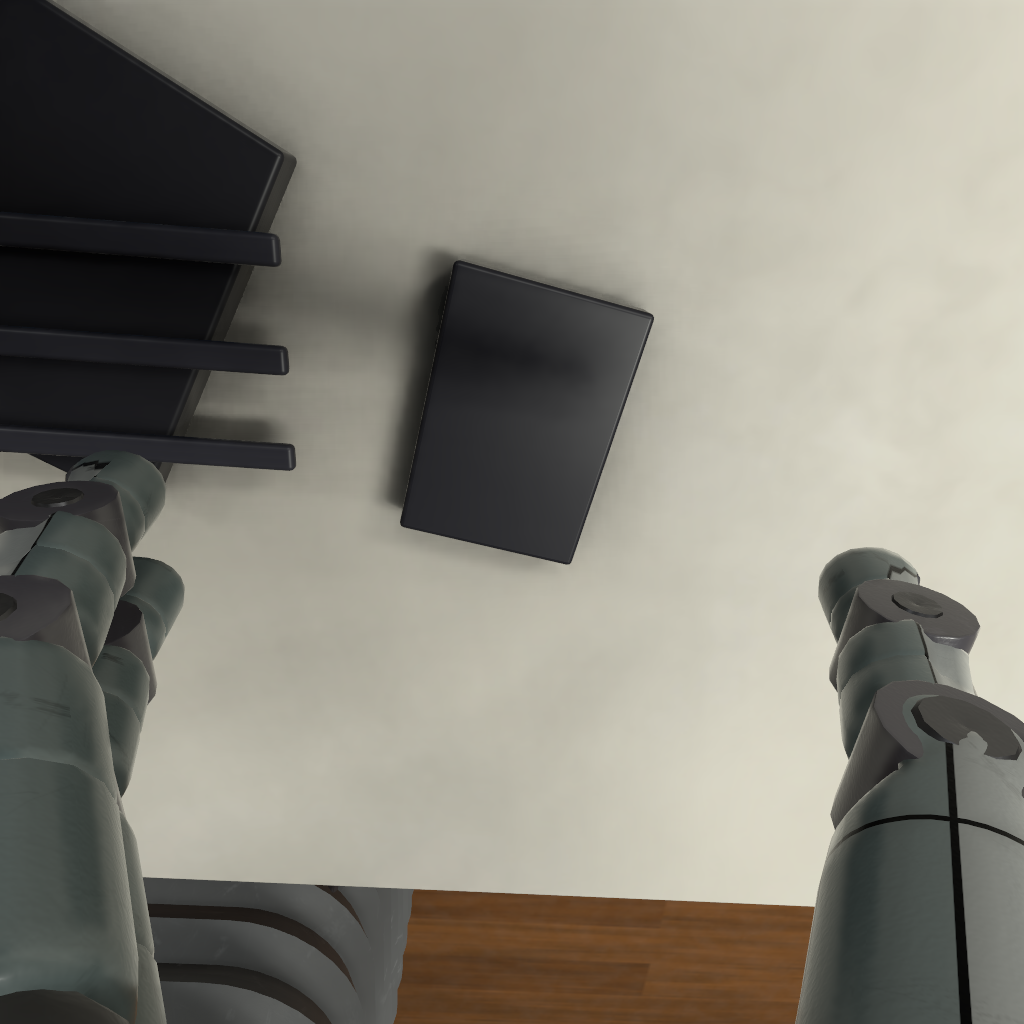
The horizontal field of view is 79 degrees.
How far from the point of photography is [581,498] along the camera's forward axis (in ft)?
0.774

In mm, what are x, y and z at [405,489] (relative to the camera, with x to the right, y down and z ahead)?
(-43, -9, 252)

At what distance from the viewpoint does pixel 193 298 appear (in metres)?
0.207

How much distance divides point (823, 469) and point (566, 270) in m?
0.130

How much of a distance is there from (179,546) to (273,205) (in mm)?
144

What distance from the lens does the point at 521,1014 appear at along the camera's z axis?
1.669 meters

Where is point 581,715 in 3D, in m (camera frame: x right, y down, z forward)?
(0.034, 0.099, 0.301)

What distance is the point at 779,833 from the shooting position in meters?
0.335

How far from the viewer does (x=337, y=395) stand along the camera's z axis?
0.237 m

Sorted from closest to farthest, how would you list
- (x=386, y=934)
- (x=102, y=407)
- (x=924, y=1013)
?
(x=924, y=1013) < (x=102, y=407) < (x=386, y=934)

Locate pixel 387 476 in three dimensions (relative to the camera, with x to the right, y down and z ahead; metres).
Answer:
(-0.050, -0.014, 0.250)

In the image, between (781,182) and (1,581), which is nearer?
(1,581)

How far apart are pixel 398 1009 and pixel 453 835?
1.777m

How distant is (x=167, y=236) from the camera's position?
0.195 m

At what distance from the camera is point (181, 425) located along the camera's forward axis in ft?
0.758

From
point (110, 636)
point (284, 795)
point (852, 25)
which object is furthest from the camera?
point (284, 795)

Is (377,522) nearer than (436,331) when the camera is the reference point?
No

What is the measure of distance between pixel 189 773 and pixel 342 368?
0.227 m

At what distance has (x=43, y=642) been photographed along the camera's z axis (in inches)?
2.57

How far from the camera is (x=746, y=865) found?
0.345 meters

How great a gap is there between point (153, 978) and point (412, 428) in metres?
0.196

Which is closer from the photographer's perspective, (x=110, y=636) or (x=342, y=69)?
(x=110, y=636)

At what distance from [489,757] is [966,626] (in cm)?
25.1
